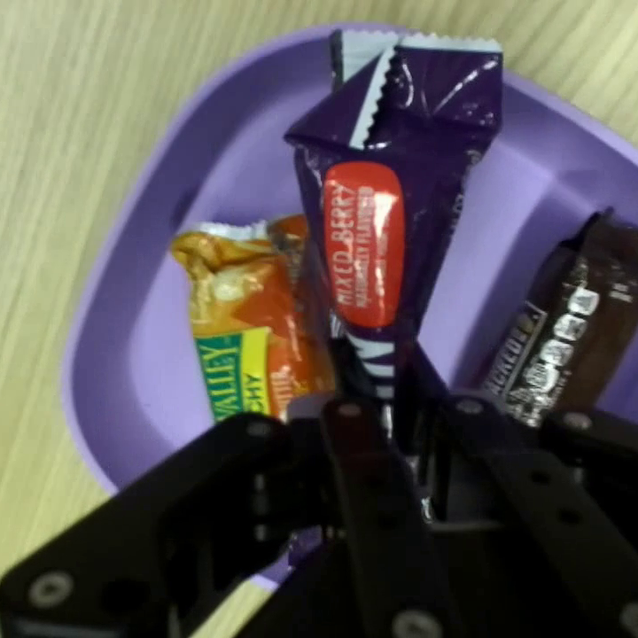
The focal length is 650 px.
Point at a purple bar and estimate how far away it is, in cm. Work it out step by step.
Location: (426, 195)
Edge pixels: (294, 164), (455, 228)
Size in pixels = √((455 - 294)² + (228 - 164)²) = 173 px
True size ≈ 3.8 cm
Distance from the camera = focal length × true size / size in pixels = 650 × 3.8 / 173 = 14.3 cm
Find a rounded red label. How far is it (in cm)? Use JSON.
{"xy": [363, 243], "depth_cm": 13.9}
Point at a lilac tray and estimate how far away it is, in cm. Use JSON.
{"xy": [127, 309], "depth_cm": 22.8}
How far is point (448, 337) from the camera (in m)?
0.228
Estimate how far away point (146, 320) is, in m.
0.235
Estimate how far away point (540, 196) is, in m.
0.209
